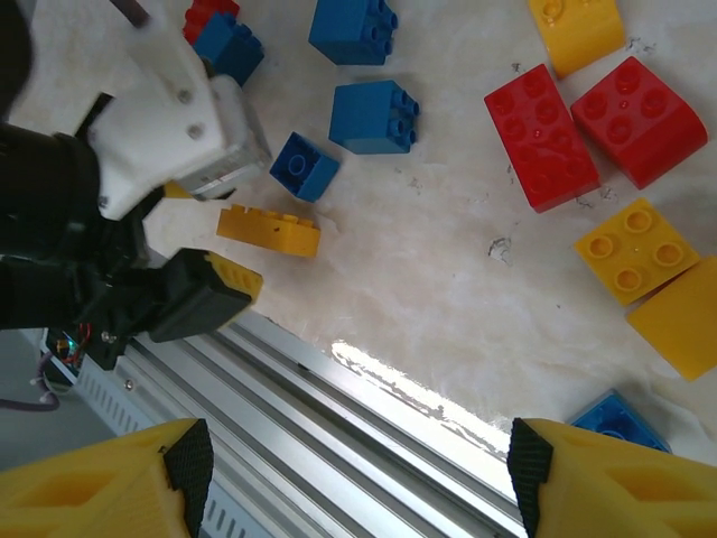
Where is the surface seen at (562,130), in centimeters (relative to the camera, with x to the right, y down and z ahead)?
(9.5, -6.7, 20.4)

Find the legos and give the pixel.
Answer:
(548, 135)

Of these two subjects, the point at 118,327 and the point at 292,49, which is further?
the point at 292,49

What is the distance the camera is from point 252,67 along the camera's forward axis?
0.333m

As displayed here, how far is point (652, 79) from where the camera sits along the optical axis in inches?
7.36

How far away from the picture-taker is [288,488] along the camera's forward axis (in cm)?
29.8

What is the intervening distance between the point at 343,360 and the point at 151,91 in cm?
18.1

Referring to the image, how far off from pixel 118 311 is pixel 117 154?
0.081m

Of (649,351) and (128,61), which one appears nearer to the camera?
(649,351)

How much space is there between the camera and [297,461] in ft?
0.971

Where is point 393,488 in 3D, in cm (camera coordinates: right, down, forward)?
(2.1, 12.6, 25.9)

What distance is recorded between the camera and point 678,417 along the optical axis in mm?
190

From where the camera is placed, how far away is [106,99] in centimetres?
21.8

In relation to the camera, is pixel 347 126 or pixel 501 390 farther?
pixel 347 126

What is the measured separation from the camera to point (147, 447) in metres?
0.075

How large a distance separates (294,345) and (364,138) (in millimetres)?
146

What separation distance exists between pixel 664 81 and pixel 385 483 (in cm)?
25.4

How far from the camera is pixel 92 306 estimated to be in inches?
8.20
